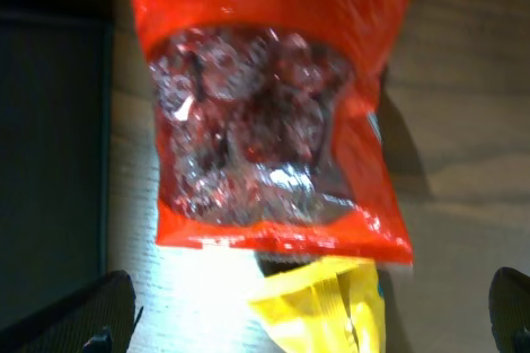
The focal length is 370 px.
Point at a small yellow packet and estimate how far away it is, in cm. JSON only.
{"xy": [317, 305], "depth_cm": 16.7}
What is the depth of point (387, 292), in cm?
18.6
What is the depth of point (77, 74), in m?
0.14
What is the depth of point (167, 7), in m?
0.12
